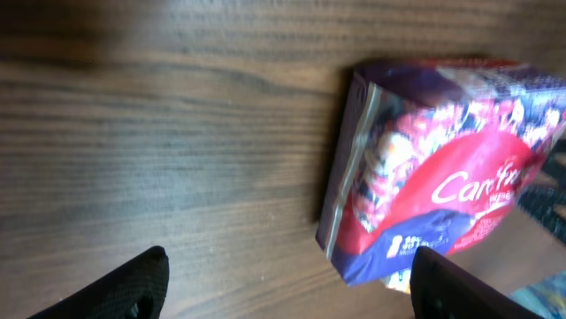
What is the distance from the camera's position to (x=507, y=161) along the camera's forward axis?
144 mm

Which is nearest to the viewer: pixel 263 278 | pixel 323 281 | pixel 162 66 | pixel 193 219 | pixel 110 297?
pixel 110 297

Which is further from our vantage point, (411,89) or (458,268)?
(411,89)

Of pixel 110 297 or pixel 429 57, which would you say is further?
pixel 429 57

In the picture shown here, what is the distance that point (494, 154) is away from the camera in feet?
0.452

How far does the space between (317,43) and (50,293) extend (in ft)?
0.620

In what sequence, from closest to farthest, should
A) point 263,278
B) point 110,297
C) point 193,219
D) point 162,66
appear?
point 110,297 → point 162,66 → point 193,219 → point 263,278

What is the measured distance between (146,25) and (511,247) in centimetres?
53.1

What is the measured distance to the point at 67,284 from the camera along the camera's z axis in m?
0.153

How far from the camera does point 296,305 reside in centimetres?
26.3

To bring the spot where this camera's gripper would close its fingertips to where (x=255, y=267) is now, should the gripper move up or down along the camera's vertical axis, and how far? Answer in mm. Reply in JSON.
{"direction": "down", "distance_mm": 43}

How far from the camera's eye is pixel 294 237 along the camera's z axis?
8.10 inches

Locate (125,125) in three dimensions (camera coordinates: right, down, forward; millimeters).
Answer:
(-67, -15, 120)

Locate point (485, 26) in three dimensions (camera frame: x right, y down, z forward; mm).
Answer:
(118, -79, 167)

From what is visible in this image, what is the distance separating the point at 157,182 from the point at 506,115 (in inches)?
6.50

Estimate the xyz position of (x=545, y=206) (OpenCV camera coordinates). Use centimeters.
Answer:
(13.7, 2.4, 14.9)

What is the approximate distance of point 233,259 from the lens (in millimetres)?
194

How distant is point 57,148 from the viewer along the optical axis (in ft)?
0.377

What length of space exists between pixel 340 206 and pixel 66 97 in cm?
13.2

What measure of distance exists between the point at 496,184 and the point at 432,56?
0.079 m

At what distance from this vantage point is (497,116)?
4.95 inches

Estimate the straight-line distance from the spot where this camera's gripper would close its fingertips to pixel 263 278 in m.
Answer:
0.137

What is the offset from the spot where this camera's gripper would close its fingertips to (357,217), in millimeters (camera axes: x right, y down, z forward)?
(38, -5, 50)

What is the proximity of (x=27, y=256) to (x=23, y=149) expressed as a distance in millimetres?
59

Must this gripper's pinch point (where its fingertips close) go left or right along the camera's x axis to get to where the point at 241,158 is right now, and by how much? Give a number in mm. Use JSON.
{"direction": "left", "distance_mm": 21}

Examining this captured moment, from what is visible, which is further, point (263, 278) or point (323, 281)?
point (323, 281)

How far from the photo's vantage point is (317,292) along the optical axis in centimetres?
26.5
